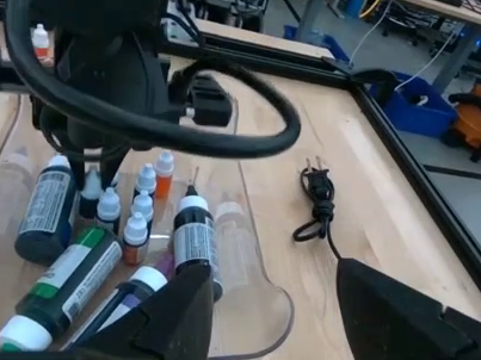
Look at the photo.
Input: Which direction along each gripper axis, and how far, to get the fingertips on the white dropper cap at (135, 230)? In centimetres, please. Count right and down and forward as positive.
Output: [-9, +6, +17]
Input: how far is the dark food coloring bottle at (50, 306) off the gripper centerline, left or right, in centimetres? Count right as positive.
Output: -12
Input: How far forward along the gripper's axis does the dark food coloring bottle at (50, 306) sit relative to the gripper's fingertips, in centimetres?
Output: 10
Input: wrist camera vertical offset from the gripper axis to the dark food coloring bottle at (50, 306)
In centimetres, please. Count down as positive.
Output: +8
